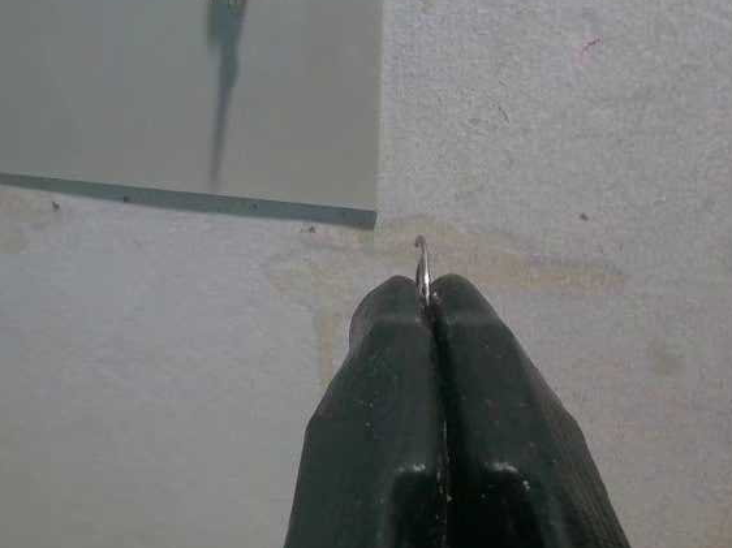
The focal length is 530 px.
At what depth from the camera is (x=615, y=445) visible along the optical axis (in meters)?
0.288

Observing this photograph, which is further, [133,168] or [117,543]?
[117,543]

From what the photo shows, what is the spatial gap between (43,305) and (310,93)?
0.772 ft

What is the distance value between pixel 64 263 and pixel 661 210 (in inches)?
13.01

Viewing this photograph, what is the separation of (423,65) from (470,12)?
1.10 inches

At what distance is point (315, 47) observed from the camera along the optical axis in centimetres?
23.5

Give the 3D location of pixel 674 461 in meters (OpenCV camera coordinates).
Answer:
(0.165, 0.101, 0.283)

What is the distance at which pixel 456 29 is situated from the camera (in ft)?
0.722

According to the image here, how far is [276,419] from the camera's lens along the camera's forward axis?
33.9cm

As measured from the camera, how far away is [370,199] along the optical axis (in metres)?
0.261

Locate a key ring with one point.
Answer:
(423, 262)

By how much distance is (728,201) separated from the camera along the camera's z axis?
223mm

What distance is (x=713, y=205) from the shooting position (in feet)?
0.737

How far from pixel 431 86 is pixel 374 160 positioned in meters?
0.043

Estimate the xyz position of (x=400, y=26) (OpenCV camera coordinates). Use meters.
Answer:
(0.015, -0.105, 0.225)

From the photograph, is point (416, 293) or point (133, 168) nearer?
point (416, 293)

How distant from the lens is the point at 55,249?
325mm

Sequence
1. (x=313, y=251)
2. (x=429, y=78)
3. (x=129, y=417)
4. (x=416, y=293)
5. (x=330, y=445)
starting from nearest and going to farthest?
(x=330, y=445)
(x=416, y=293)
(x=429, y=78)
(x=313, y=251)
(x=129, y=417)
